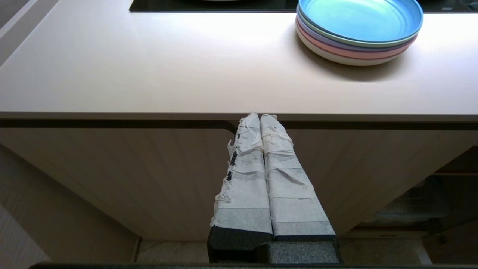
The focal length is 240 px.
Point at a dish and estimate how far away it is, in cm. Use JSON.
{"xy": [367, 21], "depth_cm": 42.6}
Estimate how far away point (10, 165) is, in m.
0.525
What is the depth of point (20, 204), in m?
0.556
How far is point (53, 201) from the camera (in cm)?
63.7
